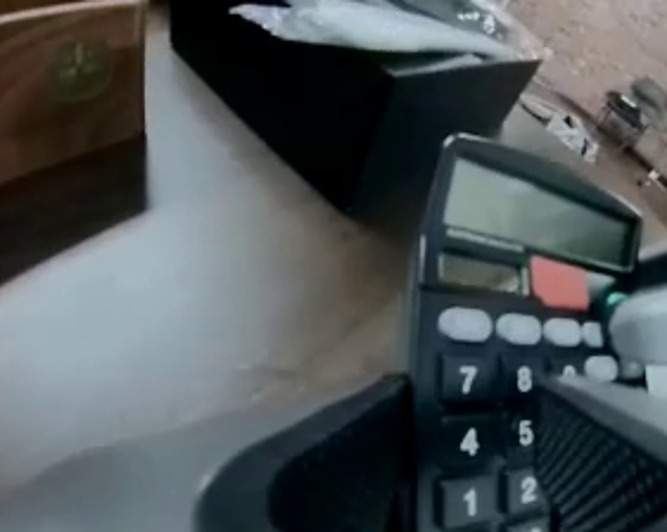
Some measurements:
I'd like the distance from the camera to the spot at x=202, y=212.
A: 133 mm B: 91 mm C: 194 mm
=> C
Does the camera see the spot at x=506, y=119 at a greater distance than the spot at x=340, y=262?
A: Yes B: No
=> A
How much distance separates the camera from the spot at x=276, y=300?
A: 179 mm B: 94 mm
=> A
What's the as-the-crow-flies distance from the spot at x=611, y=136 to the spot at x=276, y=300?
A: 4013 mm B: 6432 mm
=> A
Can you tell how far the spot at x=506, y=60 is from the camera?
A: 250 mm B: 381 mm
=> A
